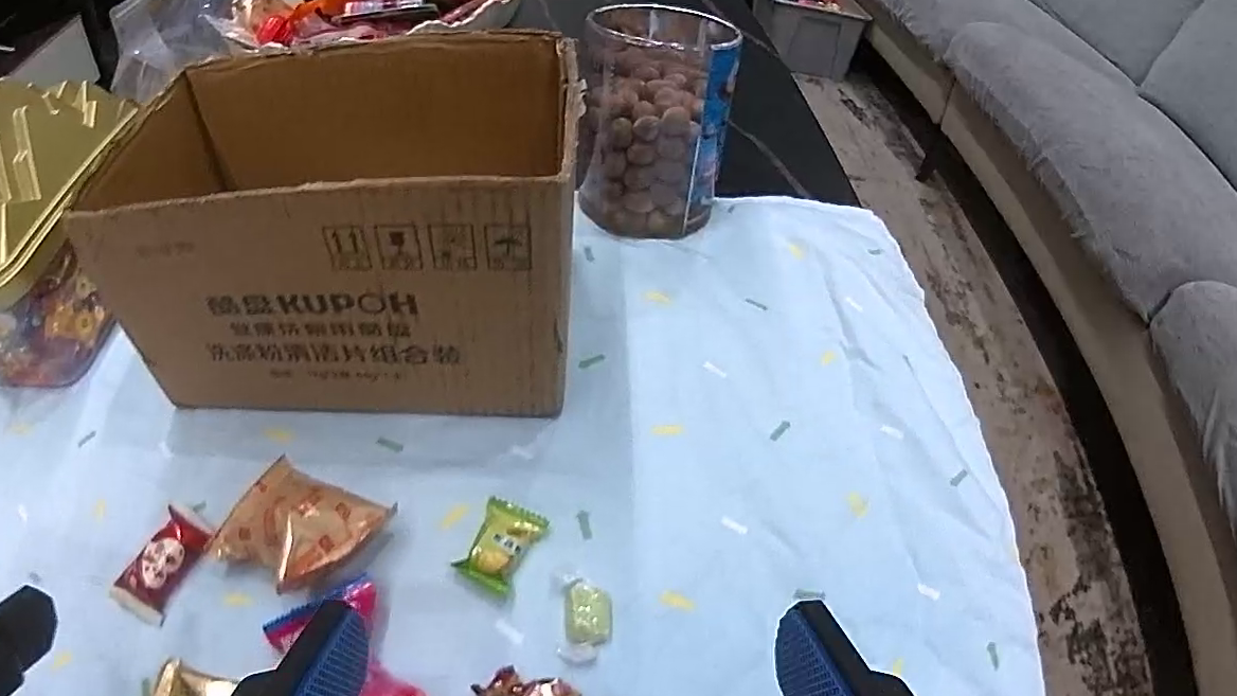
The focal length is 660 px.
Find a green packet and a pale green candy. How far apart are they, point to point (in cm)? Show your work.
Green packet: pixel (506, 532), depth ≈ 29.0 cm
Pale green candy: pixel (589, 623), depth ≈ 27.0 cm
Offset in the image plane ≈ 5.2 cm
Depth offset = 29.0 - 27.0 = 2.0 cm
Distance = sqrt(offset in the image plane^2 + depth offset^2) = sqrt(5.2^2 + 2.0^2) = 5.6 cm
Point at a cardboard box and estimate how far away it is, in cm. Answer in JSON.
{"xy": [336, 226], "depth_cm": 22.8}
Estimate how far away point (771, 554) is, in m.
0.30
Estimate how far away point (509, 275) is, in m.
0.25
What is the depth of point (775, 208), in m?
0.44
